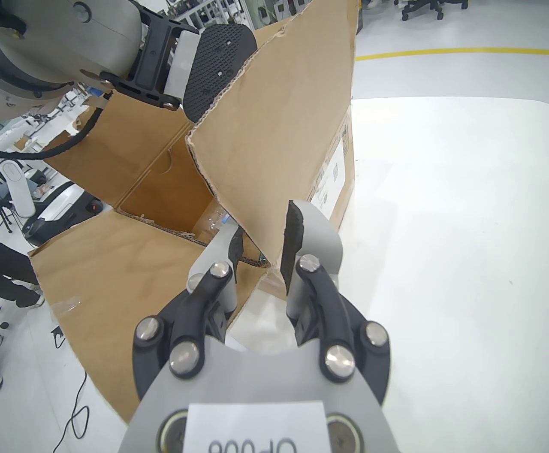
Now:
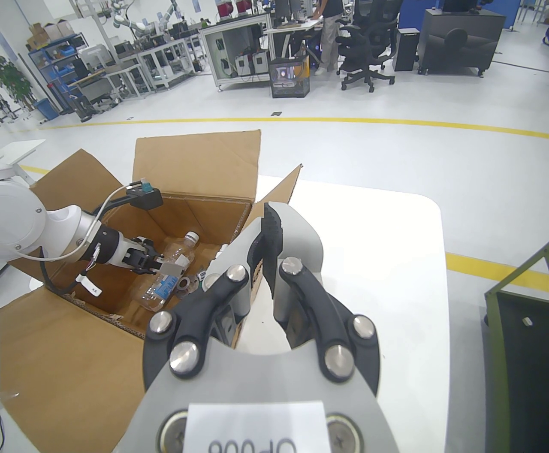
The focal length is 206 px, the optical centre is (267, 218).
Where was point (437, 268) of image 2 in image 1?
out of view
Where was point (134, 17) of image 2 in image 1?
out of view
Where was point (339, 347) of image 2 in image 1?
on the gripper
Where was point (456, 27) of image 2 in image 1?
out of view
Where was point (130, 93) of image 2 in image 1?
hidden
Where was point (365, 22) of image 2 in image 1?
out of view
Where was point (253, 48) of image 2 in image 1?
out of view
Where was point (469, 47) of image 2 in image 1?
out of view
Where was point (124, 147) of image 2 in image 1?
hidden
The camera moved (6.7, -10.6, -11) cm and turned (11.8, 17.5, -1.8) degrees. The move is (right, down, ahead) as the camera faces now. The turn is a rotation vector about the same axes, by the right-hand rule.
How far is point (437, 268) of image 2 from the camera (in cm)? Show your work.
Same point in image 1: out of view, so can't triangulate
Depth by eye: about 36.0 cm
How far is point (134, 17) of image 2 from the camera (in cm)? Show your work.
Same point in image 1: out of view, so can't triangulate
Depth by eye: about 397.3 cm
